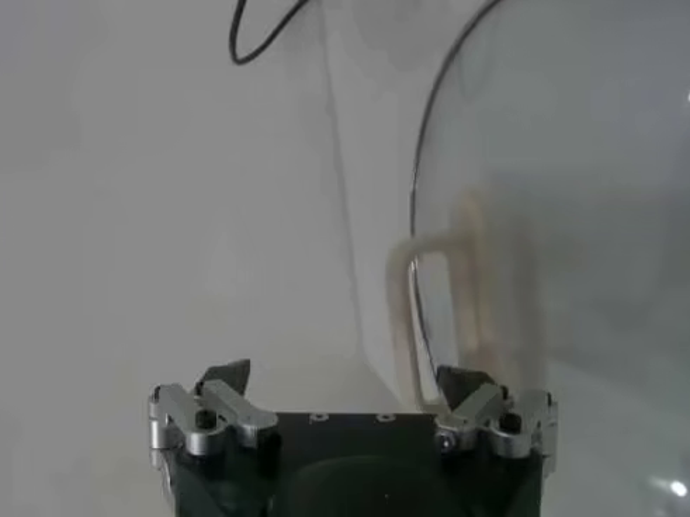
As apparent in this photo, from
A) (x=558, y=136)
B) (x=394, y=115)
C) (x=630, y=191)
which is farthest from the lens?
(x=394, y=115)

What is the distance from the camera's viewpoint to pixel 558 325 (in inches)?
7.83

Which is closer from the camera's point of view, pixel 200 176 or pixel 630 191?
pixel 630 191

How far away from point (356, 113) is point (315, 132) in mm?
105

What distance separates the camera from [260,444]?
149 mm

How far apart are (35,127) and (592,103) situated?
54.4 centimetres

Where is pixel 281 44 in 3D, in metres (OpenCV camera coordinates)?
(-0.075, -0.251, 0.538)

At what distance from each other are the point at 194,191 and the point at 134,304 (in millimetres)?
153

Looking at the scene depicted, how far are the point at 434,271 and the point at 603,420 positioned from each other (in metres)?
0.152

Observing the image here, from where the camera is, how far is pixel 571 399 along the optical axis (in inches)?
7.78

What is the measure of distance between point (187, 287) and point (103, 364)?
138 mm

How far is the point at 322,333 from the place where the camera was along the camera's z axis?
593mm

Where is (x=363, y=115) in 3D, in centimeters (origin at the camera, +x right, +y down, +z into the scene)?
(1.7, -13.6, 44.5)

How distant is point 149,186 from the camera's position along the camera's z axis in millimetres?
527

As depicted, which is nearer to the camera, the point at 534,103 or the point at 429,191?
the point at 534,103

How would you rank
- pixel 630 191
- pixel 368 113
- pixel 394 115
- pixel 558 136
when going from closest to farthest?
pixel 630 191 → pixel 558 136 → pixel 394 115 → pixel 368 113

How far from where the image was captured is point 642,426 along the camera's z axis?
0.166 meters

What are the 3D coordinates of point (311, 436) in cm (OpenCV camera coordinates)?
(-1.2, 6.1, 15.7)

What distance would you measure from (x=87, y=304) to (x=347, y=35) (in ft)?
1.367

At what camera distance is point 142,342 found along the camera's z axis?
54.8cm

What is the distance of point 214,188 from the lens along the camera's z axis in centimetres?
54.3

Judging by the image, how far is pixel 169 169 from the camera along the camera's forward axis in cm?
52.9

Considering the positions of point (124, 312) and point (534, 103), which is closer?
point (534, 103)
